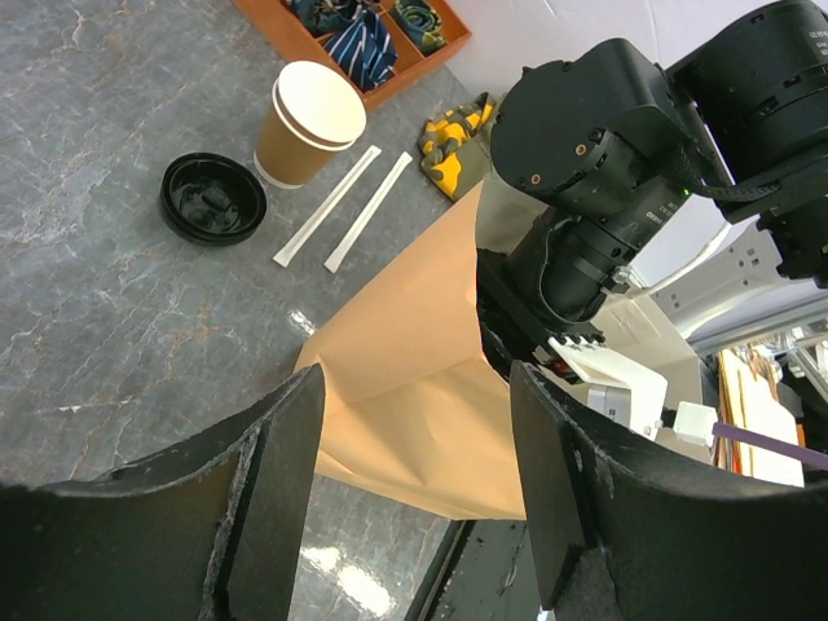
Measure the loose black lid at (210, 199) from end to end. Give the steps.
Actual size ≈ 9.1 cm
Edges: (161, 199), (265, 199)
Size in pixels = 265 - 161 = 104 px
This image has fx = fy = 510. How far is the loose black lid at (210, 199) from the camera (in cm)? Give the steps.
Distance = focal length · actual size / size in pixels = 510 · 9.1 / 104 = 44.6 cm
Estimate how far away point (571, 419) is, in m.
0.101
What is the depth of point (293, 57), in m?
0.610
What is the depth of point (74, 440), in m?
0.350
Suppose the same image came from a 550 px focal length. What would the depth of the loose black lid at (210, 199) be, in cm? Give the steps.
Distance = focal length · actual size / size in pixels = 550 · 9.1 / 104 = 48.1 cm
